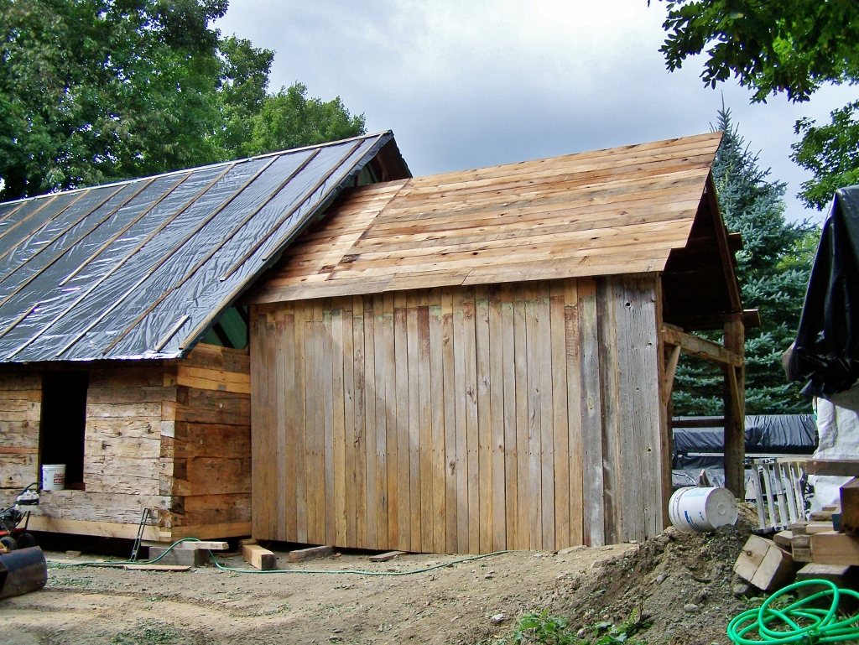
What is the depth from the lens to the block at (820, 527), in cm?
517.4
